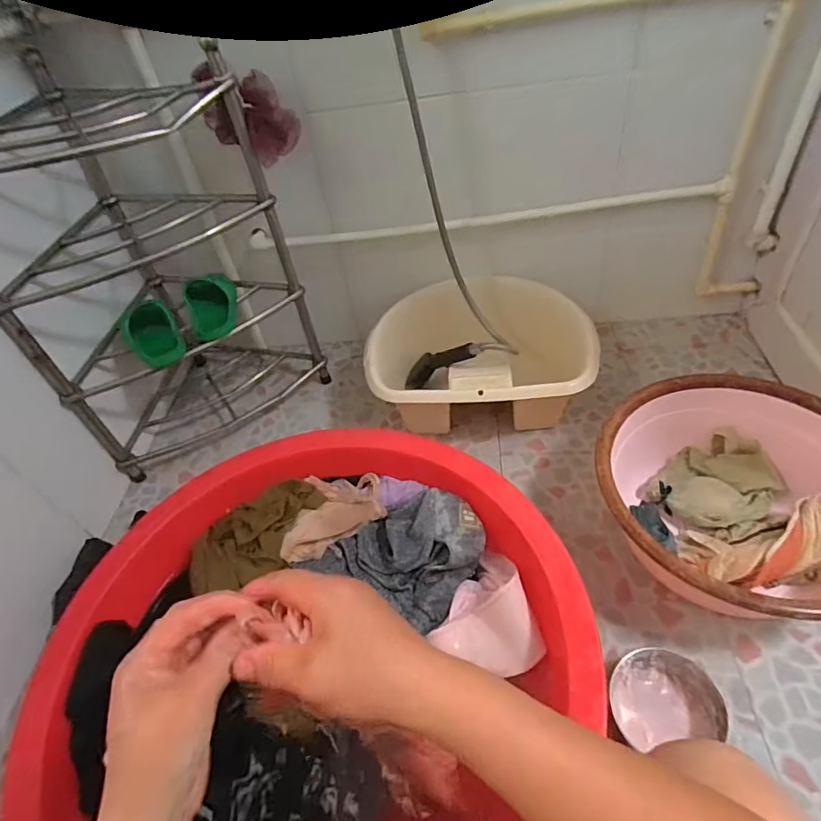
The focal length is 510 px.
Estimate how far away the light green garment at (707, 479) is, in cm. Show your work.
Endpoints: (639, 494), (791, 494)
Actual size: about 25.4 cm
Size in pixels = 791 - 639 = 152 px
Distance = focal length * actual size / size in pixels = 510 * 25.4 / 152 = 85.2 cm
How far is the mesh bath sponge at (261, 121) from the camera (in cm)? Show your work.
Endpoints: (205, 61), (279, 160)
Actual size: about 21.1 cm
Size in pixels = sqrt((279 - 205)^2 + (160 - 61)^2) = 124 px
Distance = focal length * actual size / size in pixels = 510 * 21.1 / 124 = 86.8 cm
